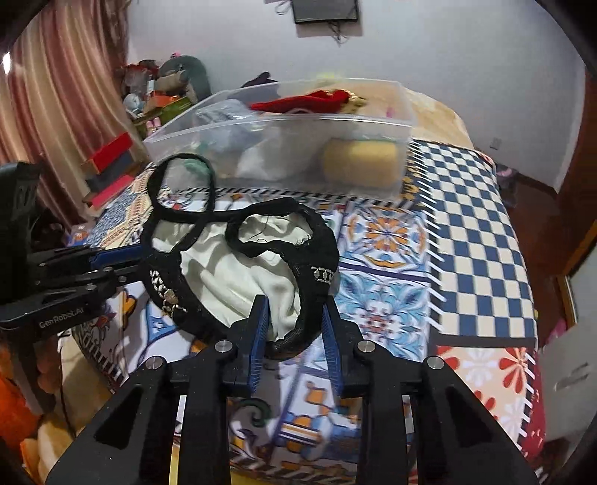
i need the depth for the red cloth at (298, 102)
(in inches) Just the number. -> 5.8
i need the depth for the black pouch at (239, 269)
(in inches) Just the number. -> 5.4
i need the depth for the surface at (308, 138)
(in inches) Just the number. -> 6.0
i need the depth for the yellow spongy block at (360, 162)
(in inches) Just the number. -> 6.1
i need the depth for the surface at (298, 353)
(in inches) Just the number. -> 4.5
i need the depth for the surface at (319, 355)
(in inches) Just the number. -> 4.4
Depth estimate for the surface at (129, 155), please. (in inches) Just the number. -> 36.1
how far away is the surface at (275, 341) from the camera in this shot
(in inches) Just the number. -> 4.5
